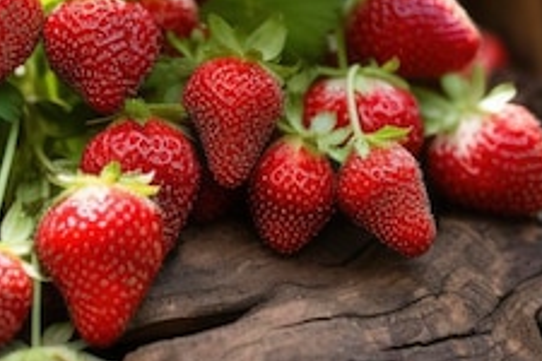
[request] Please report the distance between the lens and the red strawberry located at x=102, y=251.
A: 10.7 in
B: 22.1 in
[reply] B
[request] how far away is the strawberry cluster located at x=92, y=181 from the camera in this shot
A: 53.7 in
B: 34.7 in
C: 22.4 in
D: 83.2 in
[reply] C
[request] How far off is the red strawberry located at x=102, y=251 from the strawberry cluster located at x=92, y=181, in inches?
[reply] 0.7 in
[request] Estimate the distance from the camera to the strawberry stem located at x=3, y=179.
A: 88.9 in
B: 45.1 in
C: 22.9 in
D: 175.2 in
[reply] C
[request] Please report the distance between the lens and the point at x=487, y=217.
A: 8.4 in
B: 4.9 in
C: 24.6 in
D: 14.4 in
[reply] C
[request] How far apart, point to point, are the point at x=487, y=217 and the strawberry stem located at x=3, y=179?
A: 4.8 in
B: 2.9 in
[reply] A
[request] Give me the range from the camera to the point at x=348, y=126.
A: 109.0 in
B: 50.8 in
C: 23.6 in
D: 233.9 in
[reply] C
